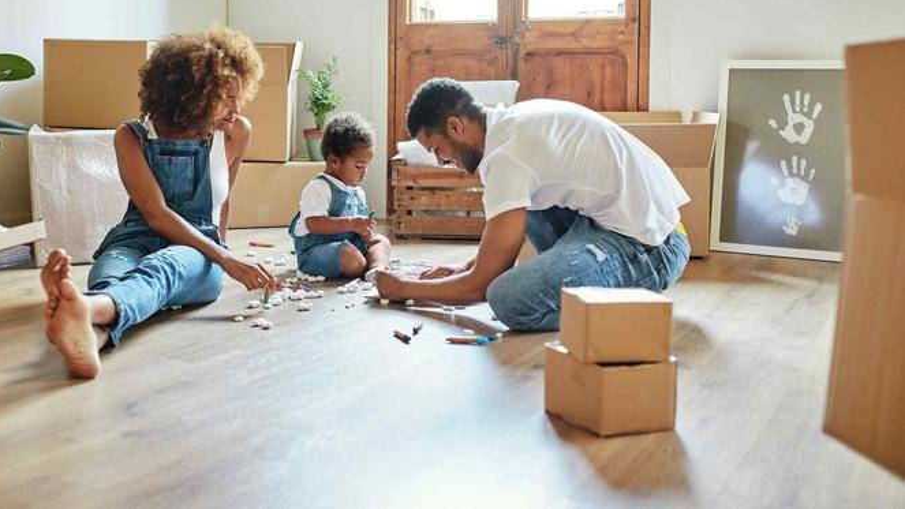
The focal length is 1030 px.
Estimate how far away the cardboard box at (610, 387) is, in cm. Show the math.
Edges: (543, 385), (677, 402)
True span ≈ 24.3 cm
Span in pixels = √((677 − 543)² + (402 − 385)²) = 135 px
Depth = focal length × true span ÷ span in pixels = 1030 × 24.3 ÷ 135 = 185.4 cm
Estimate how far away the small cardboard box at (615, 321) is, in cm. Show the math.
Edges: (559, 326), (672, 325)
True span ≈ 20.4 cm
Span in pixels = √((672 − 559)² + (326 − 325)²) = 113 px
Depth = focal length × true span ÷ span in pixels = 1030 × 20.4 ÷ 113 = 185.9 cm
